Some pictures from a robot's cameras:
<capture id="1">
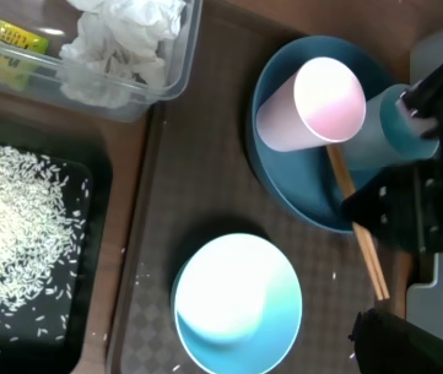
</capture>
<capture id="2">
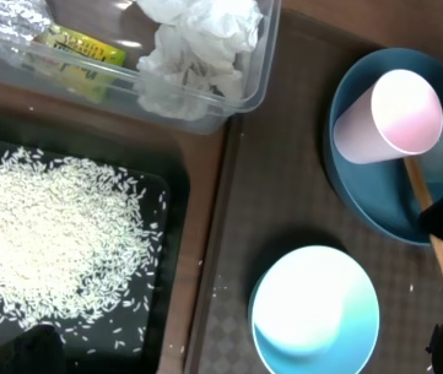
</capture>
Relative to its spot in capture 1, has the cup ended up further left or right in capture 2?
Right.
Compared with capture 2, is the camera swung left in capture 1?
No.
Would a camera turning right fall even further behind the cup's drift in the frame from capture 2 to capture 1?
Yes.
